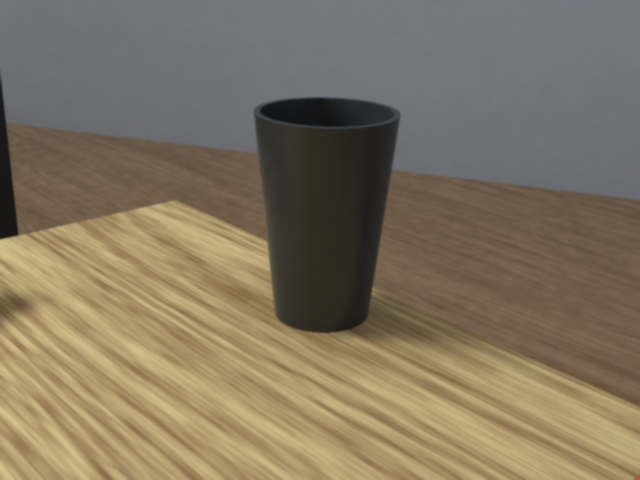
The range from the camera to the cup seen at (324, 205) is 1.3 ft.
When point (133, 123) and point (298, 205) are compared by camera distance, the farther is point (133, 123).
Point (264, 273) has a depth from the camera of 1.6 ft.
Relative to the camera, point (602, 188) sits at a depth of 12.1 ft.
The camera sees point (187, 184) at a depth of 12.1 ft.
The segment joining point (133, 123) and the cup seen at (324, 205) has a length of 13.7 ft.
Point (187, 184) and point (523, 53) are 5.2 ft apart.
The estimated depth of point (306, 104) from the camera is 1.4 ft.
